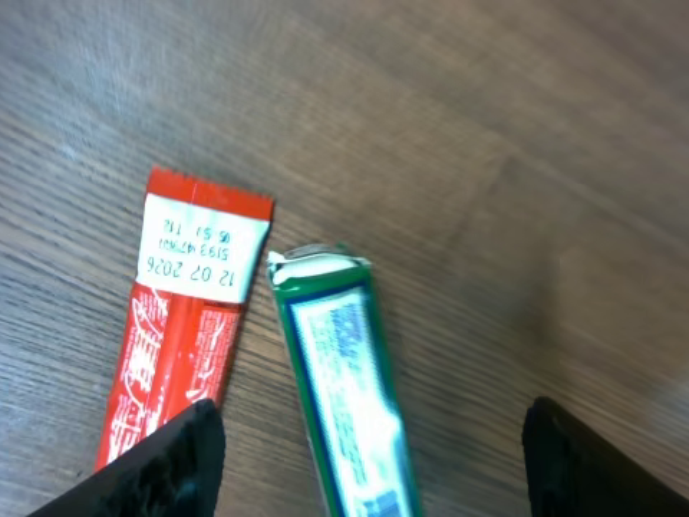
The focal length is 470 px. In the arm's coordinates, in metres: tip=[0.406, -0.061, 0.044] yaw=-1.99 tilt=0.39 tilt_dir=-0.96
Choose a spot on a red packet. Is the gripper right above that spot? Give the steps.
Red packet: at (205, 217)
Where the gripper would land: (354, 381)
Gap right in the image ≈ -0.038 m
Gap up in the image ≈ 0.041 m
Image right, in the arm's axes = (cos(yaw), sin(yaw)) = (cos(-1.99), sin(-1.99)) = (-0.407, -0.913)
Image up, in the arm's axes = (-sin(yaw), cos(yaw)) = (0.913, -0.407)
Move = gap right × image right + gap up × image up = -0.038 × (-0.407, -0.913) + 0.041 × (0.913, -0.407) = (0.053, 0.018) m
Goal = tip + move = (0.406, -0.061) + (0.053, 0.018) = (0.459, -0.043) m
Length of the move = √(0.053² + 0.018²) = 0.056 m
Lined up (within 0.02 m)? 0.056 ≥ 0.02, so no
